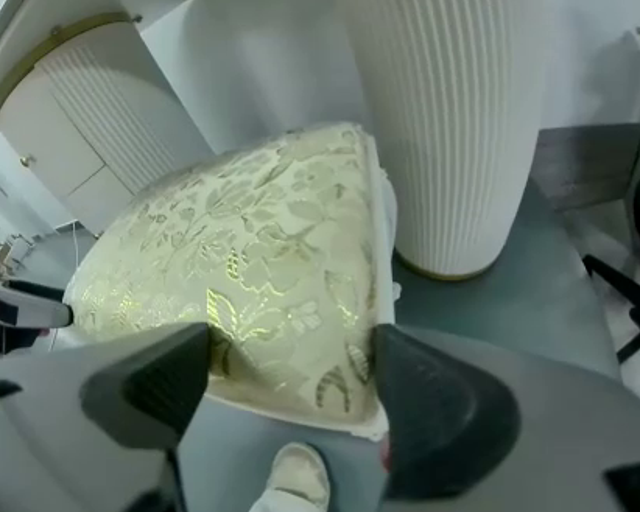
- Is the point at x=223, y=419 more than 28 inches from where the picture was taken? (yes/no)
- no
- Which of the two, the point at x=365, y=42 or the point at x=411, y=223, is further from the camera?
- the point at x=411, y=223
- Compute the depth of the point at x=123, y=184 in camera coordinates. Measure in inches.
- 13.4 inches
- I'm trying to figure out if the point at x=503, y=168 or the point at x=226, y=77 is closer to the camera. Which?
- the point at x=503, y=168
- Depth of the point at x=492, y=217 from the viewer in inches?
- 13.8 inches
